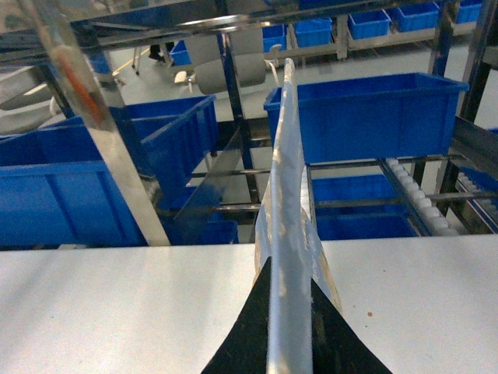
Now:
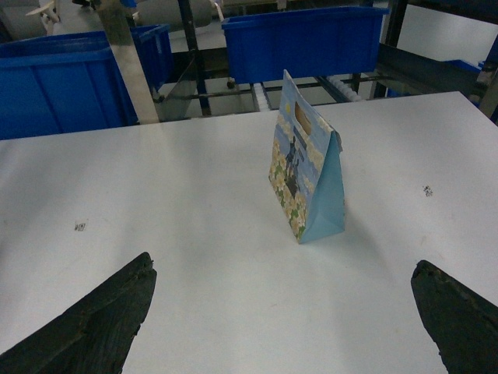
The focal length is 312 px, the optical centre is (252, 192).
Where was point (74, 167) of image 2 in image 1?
[60, 305]
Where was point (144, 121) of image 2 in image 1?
[153, 242]
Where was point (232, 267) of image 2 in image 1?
out of view
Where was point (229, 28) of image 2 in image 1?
[270, 109]
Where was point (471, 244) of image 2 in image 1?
out of view
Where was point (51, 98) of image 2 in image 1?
[64, 203]
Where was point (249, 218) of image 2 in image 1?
out of view
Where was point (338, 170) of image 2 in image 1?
out of view
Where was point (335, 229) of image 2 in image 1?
out of view
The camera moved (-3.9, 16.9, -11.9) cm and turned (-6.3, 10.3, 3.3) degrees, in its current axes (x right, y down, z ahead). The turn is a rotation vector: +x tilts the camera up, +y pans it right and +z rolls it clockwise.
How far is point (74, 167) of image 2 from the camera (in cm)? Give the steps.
In image 1: (60, 305)
Lens distortion: small
Corrected for the turn = (60, 305) rotated by (6.3, -10.3, -3.3) degrees = (-11, 294)
Parallax in y = 294 - 167 = 127 px
Pixels from centre = 294 - 192 = 102 px
Depth = (focal length * move down - pixels from centre * move ahead) / parallax = (312 * 16.9 - 102 * (-11.9)) / 127 = (5272.8 - (-1213.8)) / 127 = 6486.6 / 127 = 51.1 cm
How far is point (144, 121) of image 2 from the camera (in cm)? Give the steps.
In image 1: (153, 242)
Lens distortion: small
Corrected for the turn = (153, 242) rotated by (6.3, -10.3, -3.3) degrees = (91, 217)
Parallax in y = 217 - 121 = 96 px
Pixels from centre = 217 - 192 = 25 px
Depth = (focal length * move down - pixels from centre * move ahead) / parallax = (312 * 16.9 - 25 * (-11.9)) / 96 = (5272.8 - (-297.5)) / 96 = 5570.3 / 96 = 58.0 cm
